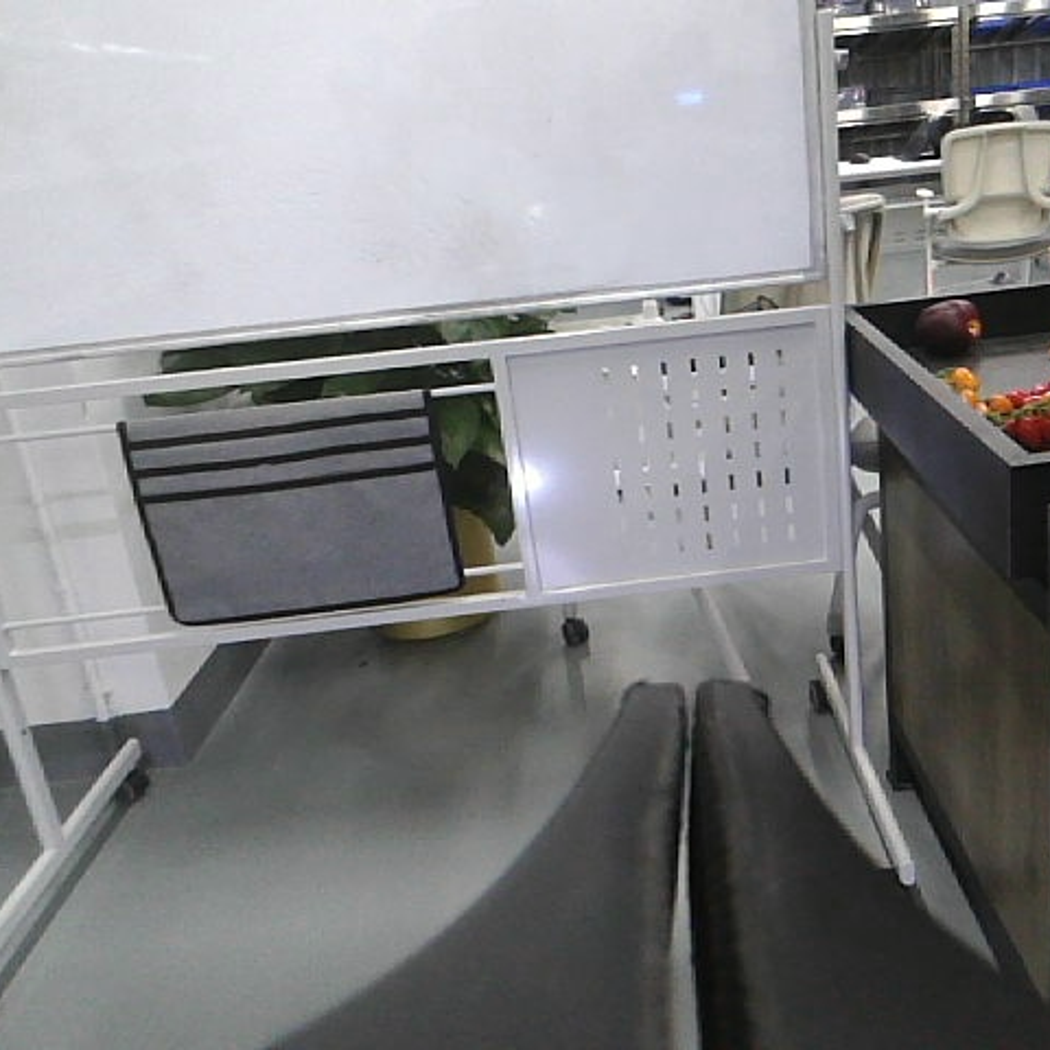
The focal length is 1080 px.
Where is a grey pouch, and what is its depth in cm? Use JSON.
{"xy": [281, 508], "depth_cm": 146.2}
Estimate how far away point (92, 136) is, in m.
1.324
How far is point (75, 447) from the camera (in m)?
1.794
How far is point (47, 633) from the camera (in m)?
1.871
